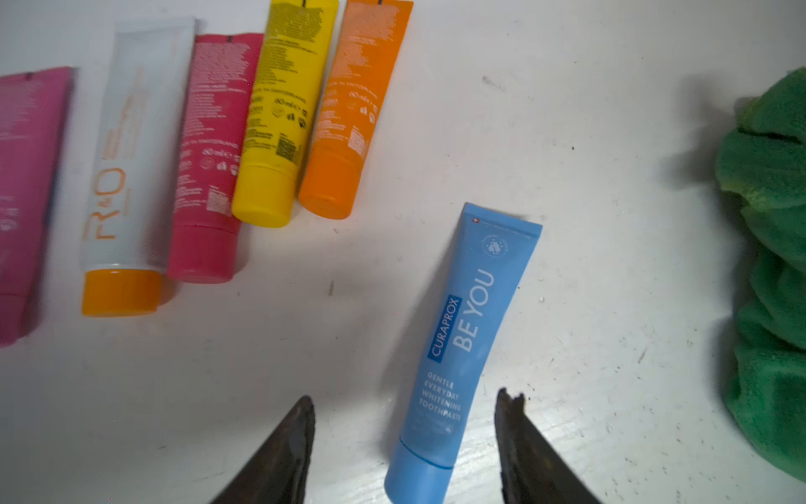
- How far would the fingers have to move in a straight line to touch the blue toothpaste tube at [467, 340]? Give it in millimetres. No need to be exact. Leave out the unit.
= 58
